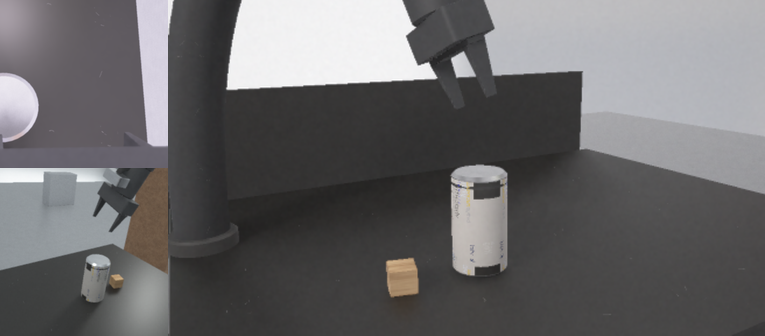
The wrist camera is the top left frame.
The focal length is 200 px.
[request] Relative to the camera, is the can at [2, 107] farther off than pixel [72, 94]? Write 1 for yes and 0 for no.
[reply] 0
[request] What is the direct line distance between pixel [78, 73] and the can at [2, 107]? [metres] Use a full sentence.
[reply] The 3D distance between pixel [78, 73] and the can at [2, 107] comes to 0.182 metres.
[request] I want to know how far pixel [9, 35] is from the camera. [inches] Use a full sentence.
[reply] From the viewpoint of this photo, pixel [9, 35] is 12.3 inches away.
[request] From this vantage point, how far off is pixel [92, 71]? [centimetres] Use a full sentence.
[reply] The range from the camera to pixel [92, 71] is 35.7 centimetres.
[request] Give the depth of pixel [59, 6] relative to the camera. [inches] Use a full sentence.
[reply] Seen from the camera, pixel [59, 6] lies at a depth of 13.8 inches.
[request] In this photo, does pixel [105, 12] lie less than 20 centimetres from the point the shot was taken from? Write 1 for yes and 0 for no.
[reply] 0
